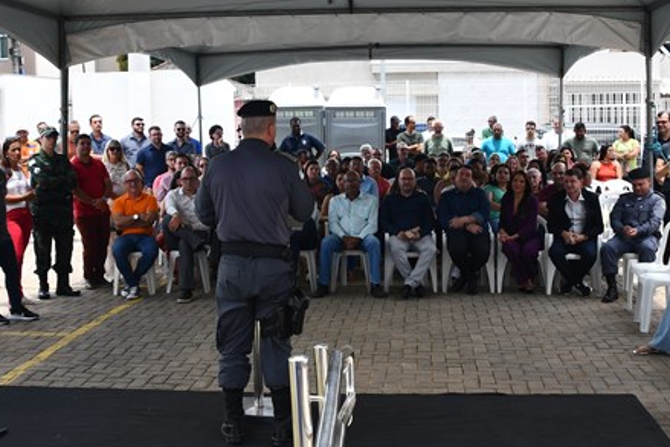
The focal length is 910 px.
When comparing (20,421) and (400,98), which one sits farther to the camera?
(400,98)

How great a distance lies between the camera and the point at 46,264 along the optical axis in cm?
945

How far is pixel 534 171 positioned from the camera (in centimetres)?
964

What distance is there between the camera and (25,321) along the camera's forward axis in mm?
8331

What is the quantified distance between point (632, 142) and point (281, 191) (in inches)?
384

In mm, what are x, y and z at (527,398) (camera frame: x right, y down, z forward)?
(1159, 1055, 5496)

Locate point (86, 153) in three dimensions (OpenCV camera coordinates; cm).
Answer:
(-256, -73, 943)

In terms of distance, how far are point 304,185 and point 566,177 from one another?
4581 millimetres

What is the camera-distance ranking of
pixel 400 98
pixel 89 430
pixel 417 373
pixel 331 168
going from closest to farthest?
pixel 89 430, pixel 417 373, pixel 331 168, pixel 400 98

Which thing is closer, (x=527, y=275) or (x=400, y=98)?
(x=527, y=275)

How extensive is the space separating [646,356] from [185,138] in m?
7.90

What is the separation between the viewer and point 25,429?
511 cm

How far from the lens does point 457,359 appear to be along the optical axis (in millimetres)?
6740

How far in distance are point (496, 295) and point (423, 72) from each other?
1576cm

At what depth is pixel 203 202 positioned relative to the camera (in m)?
4.84

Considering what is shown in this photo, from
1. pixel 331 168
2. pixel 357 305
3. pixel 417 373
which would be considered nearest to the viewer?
pixel 417 373

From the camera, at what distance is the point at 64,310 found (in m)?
8.81

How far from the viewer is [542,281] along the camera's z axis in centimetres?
952

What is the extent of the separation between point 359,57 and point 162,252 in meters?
5.31

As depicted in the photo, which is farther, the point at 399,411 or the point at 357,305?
the point at 357,305

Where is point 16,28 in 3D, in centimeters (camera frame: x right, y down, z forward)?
(-311, -191, 890)

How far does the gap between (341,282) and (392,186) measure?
1262 mm

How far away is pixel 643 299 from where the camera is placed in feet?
24.8
